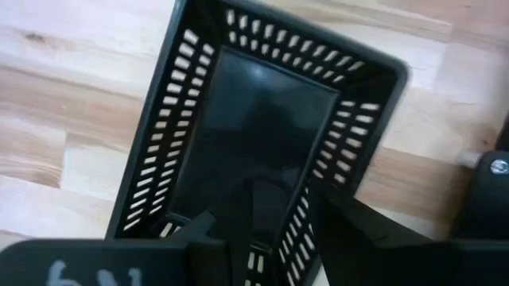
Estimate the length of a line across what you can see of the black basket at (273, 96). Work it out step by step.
Actual size: about 10.9 cm
Edge pixels: (144, 108), (360, 180)
Apparent size = sqrt((360 - 144)^2 + (180 - 108)^2) = 228 px
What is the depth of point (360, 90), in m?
0.14
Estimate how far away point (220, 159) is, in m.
0.18
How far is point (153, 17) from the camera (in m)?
0.17
